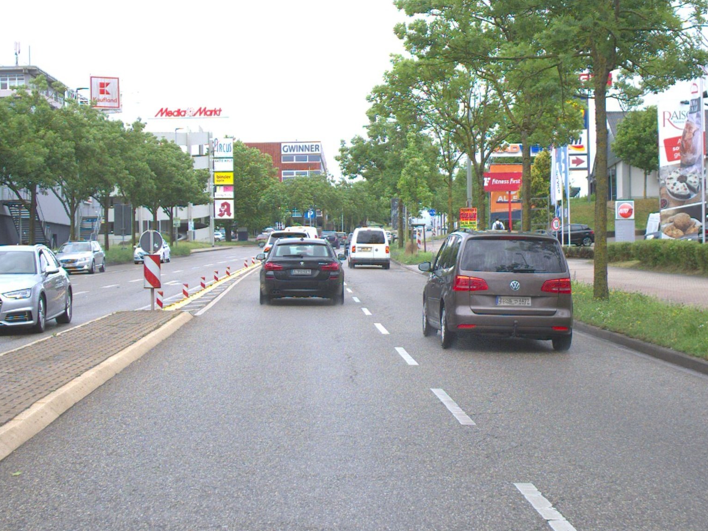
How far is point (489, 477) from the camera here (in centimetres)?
1023

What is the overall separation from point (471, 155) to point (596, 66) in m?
26.7

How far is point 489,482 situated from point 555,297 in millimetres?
10530

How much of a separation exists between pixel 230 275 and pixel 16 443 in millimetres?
37232

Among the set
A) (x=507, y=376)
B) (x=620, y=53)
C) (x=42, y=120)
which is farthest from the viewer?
(x=42, y=120)

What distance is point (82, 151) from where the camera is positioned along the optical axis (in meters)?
78.0

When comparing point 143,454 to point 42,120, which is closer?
point 143,454

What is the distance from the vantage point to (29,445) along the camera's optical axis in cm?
1110

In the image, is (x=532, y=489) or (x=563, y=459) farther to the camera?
(x=563, y=459)

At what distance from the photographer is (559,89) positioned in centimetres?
3676

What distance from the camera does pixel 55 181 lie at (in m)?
77.1

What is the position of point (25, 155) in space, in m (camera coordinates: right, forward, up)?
(-14.51, 70.18, 4.83)

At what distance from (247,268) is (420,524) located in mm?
45642

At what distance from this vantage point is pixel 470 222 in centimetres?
5963

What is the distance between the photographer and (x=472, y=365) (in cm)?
1906

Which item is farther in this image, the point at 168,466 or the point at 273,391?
the point at 273,391

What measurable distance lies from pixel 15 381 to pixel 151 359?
377cm

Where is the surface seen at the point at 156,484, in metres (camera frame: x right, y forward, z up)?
(-1.21, 9.79, -1.34)

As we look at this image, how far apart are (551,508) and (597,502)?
449 mm

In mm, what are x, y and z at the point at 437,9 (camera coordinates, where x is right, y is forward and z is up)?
(2011, 38469, 6141)

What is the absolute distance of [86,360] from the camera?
17611 mm

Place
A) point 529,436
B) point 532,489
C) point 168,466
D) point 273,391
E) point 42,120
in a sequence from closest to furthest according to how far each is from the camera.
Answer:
point 532,489, point 168,466, point 529,436, point 273,391, point 42,120

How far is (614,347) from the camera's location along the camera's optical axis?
2314 cm
